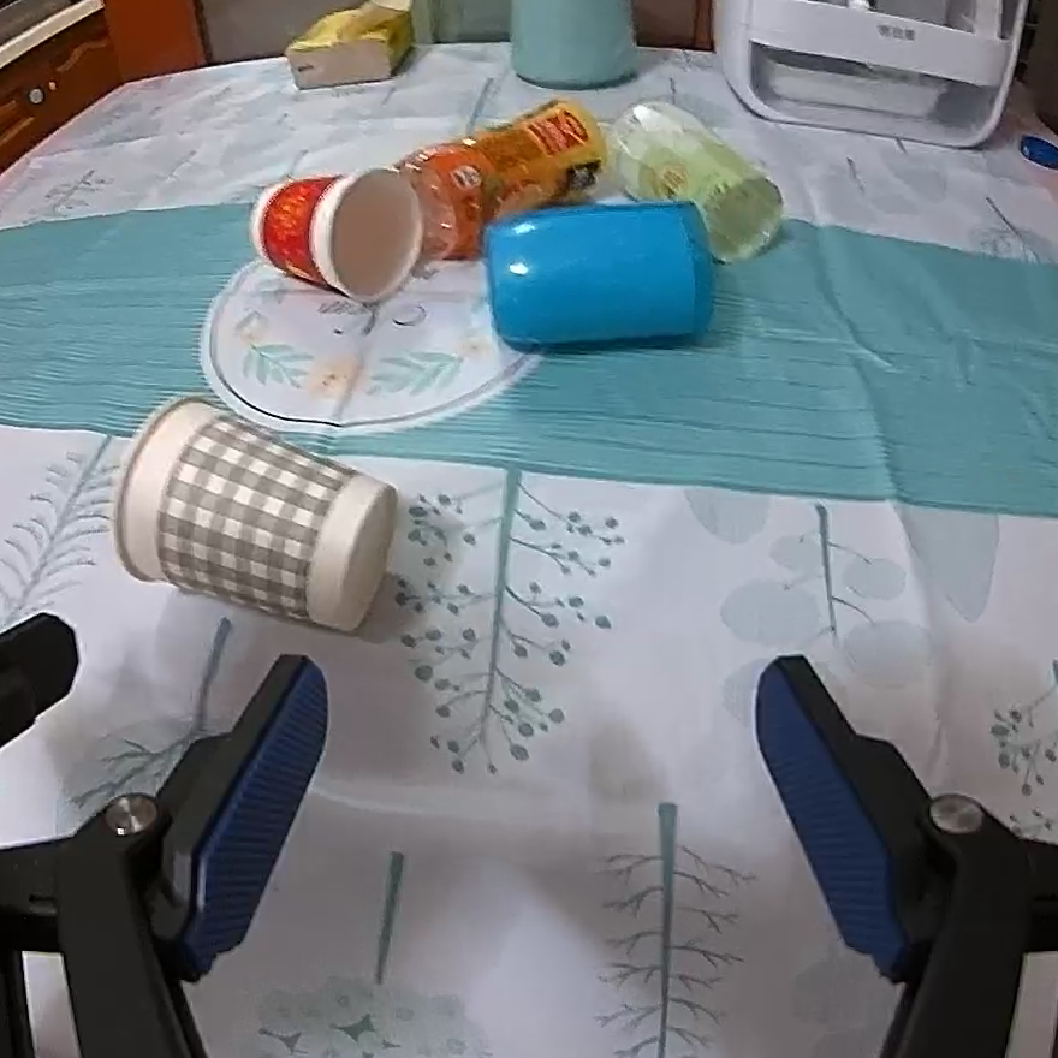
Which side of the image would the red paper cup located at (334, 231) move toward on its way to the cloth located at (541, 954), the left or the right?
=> Right
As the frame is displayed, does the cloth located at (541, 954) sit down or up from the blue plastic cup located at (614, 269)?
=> Down
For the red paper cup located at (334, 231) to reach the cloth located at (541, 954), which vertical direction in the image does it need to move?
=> Down
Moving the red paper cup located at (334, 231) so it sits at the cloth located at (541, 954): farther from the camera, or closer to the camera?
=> Closer
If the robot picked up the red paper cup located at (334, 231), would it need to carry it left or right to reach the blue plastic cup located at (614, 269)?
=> Right
